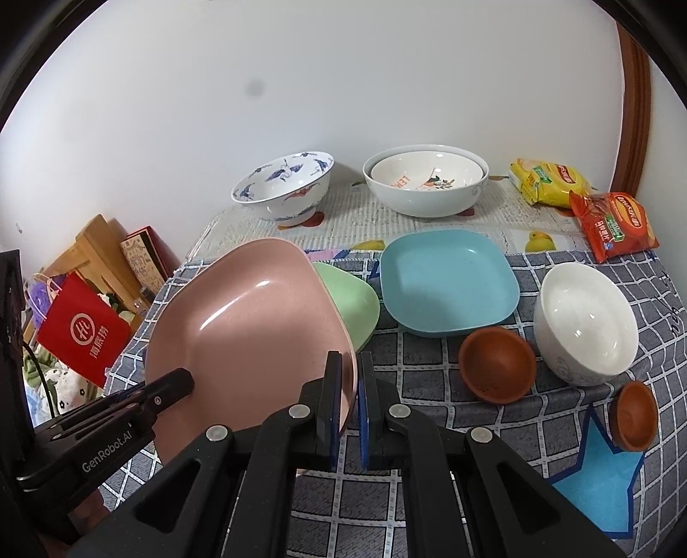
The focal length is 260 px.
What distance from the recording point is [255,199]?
44.2 cm

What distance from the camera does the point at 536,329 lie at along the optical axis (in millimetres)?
186

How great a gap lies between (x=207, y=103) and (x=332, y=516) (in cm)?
66.1

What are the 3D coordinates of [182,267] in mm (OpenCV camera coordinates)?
(-300, -45, 407)

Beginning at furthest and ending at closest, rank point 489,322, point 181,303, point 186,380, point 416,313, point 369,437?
point 416,313, point 489,322, point 181,303, point 186,380, point 369,437

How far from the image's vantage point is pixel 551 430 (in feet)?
0.507

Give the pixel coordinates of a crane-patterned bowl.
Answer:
[286, 187]

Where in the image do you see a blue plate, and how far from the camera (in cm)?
[447,283], 28.2 cm

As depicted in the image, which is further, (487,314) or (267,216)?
(267,216)

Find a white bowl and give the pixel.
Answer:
(586, 322)

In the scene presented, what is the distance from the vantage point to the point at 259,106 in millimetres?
391

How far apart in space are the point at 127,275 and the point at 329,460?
938 mm

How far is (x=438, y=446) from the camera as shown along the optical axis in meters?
0.060

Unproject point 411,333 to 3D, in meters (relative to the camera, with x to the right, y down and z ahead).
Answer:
(0.061, 0.040, 0.252)

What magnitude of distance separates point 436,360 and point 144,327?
1.392ft

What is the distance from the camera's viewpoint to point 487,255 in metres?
0.279

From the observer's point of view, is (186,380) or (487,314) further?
(487,314)

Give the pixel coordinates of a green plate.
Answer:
(354, 301)

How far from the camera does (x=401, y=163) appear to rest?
42.7 cm

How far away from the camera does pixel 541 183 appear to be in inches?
12.52

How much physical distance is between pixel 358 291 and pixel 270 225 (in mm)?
266
